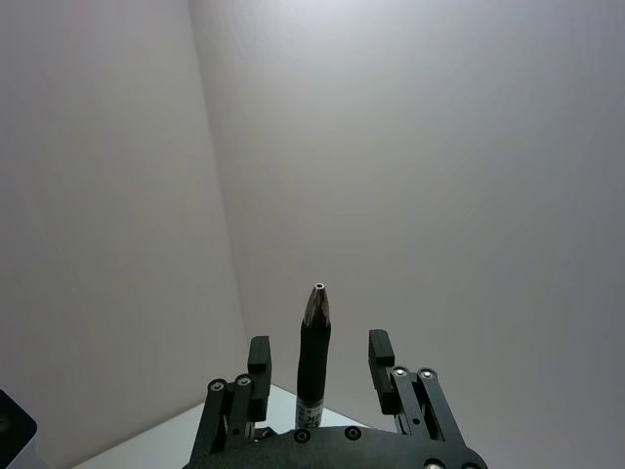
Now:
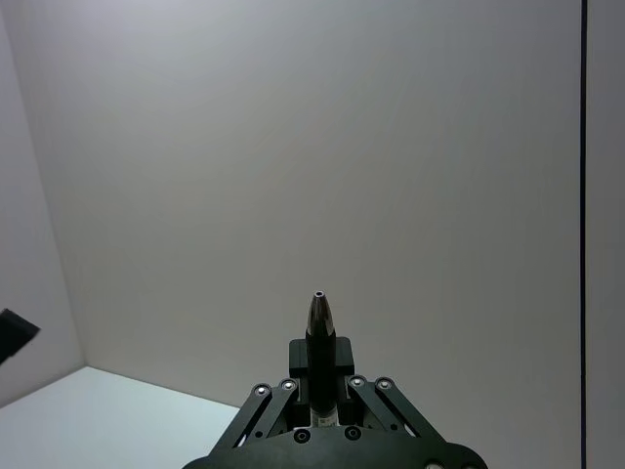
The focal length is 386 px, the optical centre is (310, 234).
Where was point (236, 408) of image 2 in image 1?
hidden
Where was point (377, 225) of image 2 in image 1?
[578, 276]
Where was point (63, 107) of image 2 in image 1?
[244, 154]
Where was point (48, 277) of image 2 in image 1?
[227, 300]
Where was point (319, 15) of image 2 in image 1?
[509, 57]
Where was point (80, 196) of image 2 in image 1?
[255, 231]
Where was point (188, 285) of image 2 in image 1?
[355, 319]
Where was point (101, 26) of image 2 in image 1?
[279, 84]
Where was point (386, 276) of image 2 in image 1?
[589, 332]
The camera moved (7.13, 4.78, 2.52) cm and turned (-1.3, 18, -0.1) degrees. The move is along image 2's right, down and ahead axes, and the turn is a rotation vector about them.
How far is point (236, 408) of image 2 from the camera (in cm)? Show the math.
Match in image 1: hidden, so can't triangulate
Depth ≈ 66.3 cm
